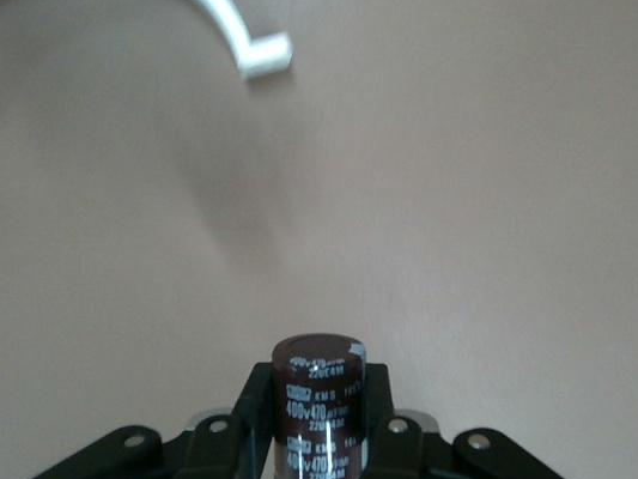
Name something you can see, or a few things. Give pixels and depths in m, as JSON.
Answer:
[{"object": "dark brown electrolytic capacitor", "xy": [319, 417], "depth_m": 0.134}]

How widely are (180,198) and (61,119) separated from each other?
0.07m

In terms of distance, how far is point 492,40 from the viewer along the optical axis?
0.25m

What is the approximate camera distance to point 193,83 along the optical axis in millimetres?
245

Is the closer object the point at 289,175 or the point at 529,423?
the point at 289,175

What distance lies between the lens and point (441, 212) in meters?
0.26

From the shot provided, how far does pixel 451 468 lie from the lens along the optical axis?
10.7 cm

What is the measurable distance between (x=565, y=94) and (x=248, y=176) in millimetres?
185

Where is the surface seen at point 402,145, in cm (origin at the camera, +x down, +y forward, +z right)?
(-5.2, 25.5, 4.7)

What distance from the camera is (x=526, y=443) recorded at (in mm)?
293

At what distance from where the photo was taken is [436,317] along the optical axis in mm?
275

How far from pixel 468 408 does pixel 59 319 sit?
0.25 metres

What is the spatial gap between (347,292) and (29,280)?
0.17 metres

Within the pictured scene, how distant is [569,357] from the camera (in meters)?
0.28

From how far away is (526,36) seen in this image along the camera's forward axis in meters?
0.25

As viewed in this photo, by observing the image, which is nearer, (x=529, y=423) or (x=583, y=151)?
(x=583, y=151)

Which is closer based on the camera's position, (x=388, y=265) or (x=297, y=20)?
(x=297, y=20)

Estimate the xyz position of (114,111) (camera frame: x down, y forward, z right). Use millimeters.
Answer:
(-66, 246, -106)
